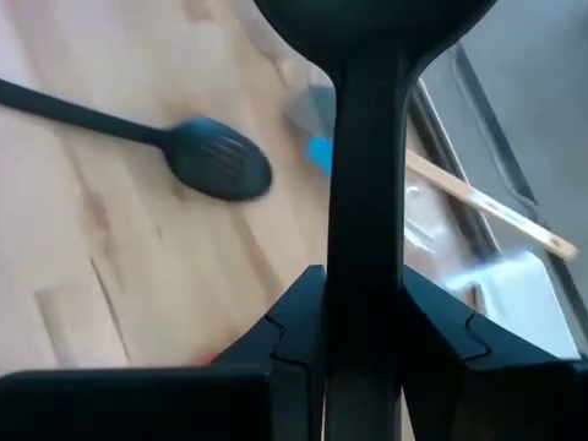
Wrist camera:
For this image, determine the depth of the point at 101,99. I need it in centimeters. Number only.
36.5
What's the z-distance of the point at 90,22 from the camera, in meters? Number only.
0.378
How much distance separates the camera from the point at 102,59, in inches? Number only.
14.7
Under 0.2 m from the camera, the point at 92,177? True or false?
false
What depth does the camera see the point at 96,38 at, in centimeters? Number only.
37.7
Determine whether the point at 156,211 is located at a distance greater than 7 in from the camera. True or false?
true
